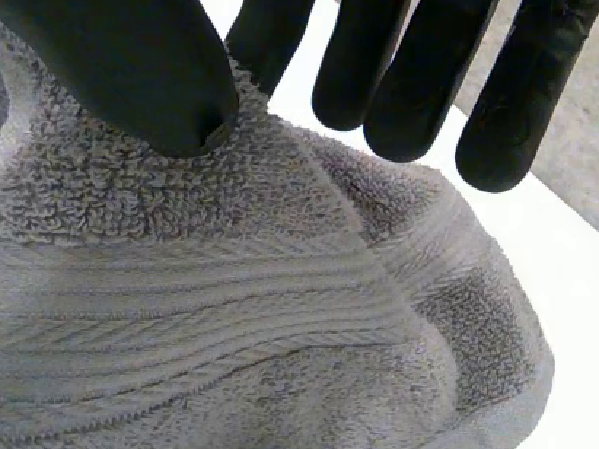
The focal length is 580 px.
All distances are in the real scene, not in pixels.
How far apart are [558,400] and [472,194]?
193 mm

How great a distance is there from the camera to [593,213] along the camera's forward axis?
23.16 inches

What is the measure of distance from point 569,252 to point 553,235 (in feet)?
0.07

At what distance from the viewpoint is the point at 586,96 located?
0.56 meters

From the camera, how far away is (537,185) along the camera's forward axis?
1.925 ft

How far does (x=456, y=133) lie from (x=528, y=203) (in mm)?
98

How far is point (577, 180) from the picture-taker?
1.925 feet

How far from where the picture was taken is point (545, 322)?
38.9cm

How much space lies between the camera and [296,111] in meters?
0.41

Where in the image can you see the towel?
(193, 311)

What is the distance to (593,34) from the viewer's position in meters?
0.54

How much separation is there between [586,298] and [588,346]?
2.62 inches

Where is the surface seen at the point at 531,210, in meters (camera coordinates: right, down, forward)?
(0.214, -0.013, 0.524)

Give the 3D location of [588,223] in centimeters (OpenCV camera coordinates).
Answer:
(30.0, -0.1, 58.9)

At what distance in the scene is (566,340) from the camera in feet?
1.27
